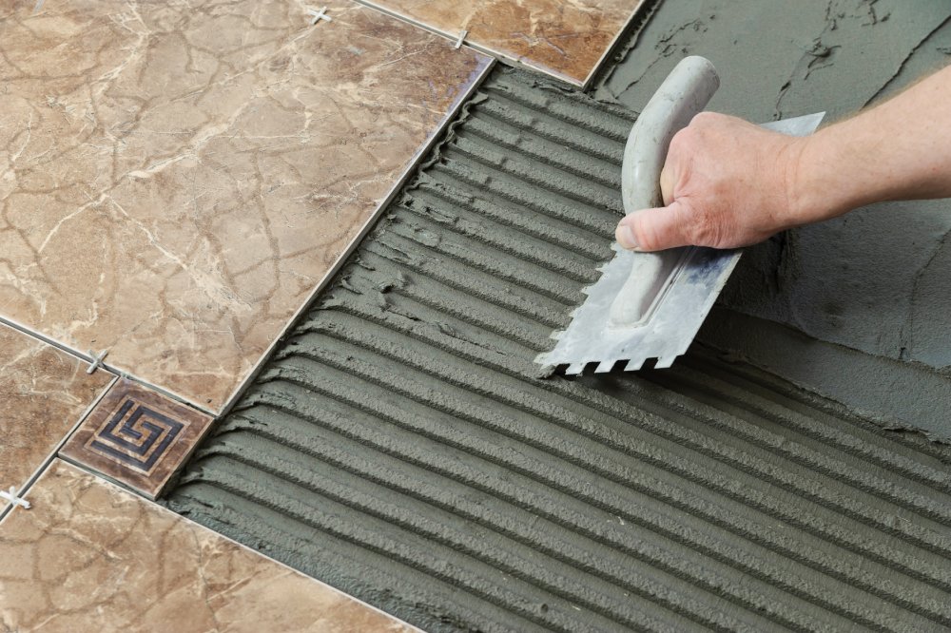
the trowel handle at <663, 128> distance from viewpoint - 40.8 inches
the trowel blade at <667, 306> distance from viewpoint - 39.6 inches
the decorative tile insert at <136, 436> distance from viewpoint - 39.0 inches
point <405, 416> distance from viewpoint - 39.6 inches
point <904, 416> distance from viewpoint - 40.5 inches
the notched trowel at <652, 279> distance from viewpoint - 40.0 inches
